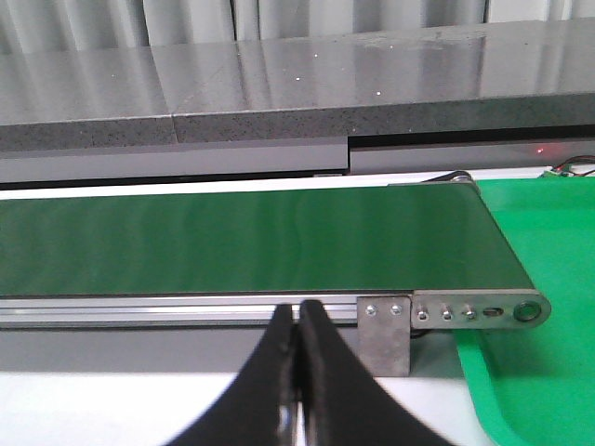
### How much up or down, in gripper terms, separates the jaws' aim from the green tray at column 530, row 376 in cm?
13.7 cm down.

### How far is the green tray at column 530, row 376 displaced sideways from the gripper fingers in cm?
15.1 cm to the right.

### What depth does the camera see the green tray at column 530, row 376 at in cm?
30.3 cm.

